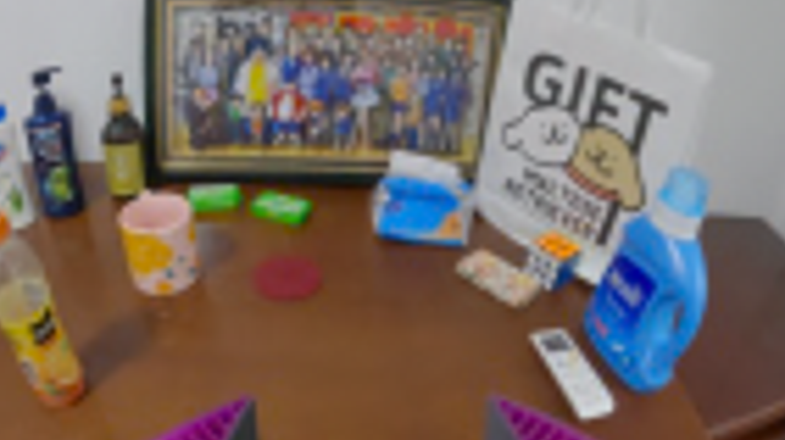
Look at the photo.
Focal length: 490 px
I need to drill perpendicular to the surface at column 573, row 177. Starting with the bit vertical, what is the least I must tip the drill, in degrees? ~87 deg
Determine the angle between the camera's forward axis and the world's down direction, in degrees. ~59 deg
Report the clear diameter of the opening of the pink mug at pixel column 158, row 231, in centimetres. ~9 cm
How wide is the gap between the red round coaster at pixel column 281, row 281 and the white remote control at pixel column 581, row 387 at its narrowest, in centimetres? ~27 cm
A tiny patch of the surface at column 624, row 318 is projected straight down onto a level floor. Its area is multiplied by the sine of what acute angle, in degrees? ~3 deg
